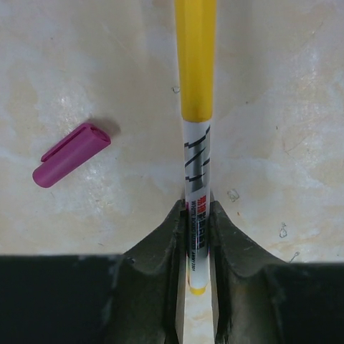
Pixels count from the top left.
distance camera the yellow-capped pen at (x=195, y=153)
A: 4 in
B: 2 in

A

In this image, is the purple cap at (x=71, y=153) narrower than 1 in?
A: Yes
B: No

A

